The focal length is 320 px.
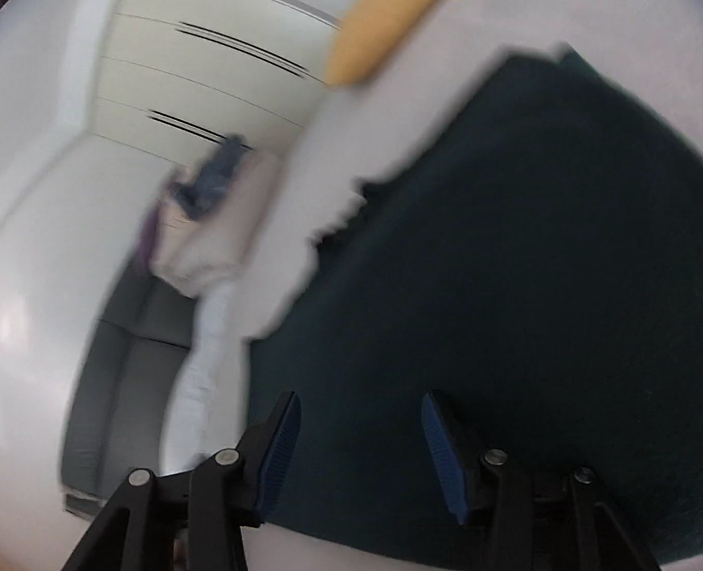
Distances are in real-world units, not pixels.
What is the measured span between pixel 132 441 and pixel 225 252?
3.270ft

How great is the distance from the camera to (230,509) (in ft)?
0.18

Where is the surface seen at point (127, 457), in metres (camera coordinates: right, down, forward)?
(-1.049, 0.758, 1.014)

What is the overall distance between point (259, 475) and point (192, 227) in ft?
4.01

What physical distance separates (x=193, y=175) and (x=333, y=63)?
0.93 metres

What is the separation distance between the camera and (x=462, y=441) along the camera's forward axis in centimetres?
8.2

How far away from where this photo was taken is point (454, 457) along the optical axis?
0.08m

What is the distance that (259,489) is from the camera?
0.06 meters

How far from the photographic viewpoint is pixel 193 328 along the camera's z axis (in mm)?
1471

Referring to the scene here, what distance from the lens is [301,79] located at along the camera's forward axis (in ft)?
5.93

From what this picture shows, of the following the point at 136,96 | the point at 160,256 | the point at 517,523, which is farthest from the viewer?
the point at 136,96

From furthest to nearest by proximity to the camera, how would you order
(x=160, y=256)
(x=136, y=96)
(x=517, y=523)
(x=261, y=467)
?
(x=136, y=96)
(x=160, y=256)
(x=261, y=467)
(x=517, y=523)

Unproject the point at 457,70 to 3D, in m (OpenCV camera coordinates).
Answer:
(0.082, -0.173, 0.197)

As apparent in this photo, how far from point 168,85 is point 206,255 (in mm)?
1695

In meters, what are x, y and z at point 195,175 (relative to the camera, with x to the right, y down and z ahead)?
(-0.646, -0.468, 1.139)

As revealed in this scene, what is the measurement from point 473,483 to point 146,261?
1.52 m

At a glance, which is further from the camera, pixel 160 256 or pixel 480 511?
pixel 160 256

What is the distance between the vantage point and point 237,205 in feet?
3.97

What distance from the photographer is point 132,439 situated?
1.07m

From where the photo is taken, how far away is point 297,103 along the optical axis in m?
1.95

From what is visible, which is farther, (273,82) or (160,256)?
(273,82)

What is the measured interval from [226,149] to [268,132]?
0.96 m

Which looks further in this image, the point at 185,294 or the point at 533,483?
the point at 185,294
